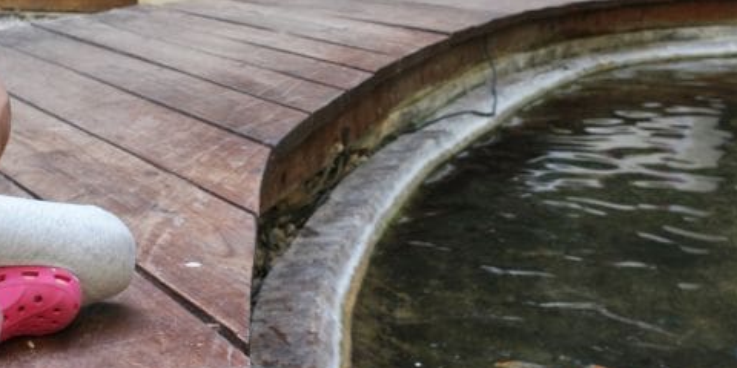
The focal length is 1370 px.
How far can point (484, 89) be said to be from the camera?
4.33 m

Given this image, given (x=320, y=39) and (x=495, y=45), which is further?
(x=495, y=45)

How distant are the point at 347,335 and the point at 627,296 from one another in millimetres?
543

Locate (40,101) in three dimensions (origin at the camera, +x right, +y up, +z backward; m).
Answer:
(-0.69, 0.17, -2.89)

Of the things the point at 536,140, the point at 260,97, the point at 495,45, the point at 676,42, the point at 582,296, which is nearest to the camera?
the point at 582,296

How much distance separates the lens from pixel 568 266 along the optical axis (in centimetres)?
257

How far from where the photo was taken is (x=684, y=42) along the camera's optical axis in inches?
219

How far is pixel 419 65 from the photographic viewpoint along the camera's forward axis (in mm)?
3774

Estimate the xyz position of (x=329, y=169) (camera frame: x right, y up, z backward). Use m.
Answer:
(-0.09, 0.03, -3.04)

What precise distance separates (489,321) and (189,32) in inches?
78.9

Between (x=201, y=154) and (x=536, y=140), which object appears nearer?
(x=201, y=154)

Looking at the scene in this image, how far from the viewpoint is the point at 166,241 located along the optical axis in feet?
6.08

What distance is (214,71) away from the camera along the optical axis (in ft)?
10.8

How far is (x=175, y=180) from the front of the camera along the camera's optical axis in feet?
7.25

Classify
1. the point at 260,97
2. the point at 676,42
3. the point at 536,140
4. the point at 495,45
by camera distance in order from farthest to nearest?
the point at 676,42, the point at 495,45, the point at 536,140, the point at 260,97

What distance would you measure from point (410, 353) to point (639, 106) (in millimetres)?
2284

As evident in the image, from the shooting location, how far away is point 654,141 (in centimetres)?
367

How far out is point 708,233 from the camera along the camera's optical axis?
2.79 m

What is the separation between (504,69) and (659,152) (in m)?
1.15

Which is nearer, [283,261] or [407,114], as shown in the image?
[283,261]

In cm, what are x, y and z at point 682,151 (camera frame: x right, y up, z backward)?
(82, 9, -356)

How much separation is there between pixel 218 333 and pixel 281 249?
1064mm

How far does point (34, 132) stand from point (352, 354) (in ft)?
2.73
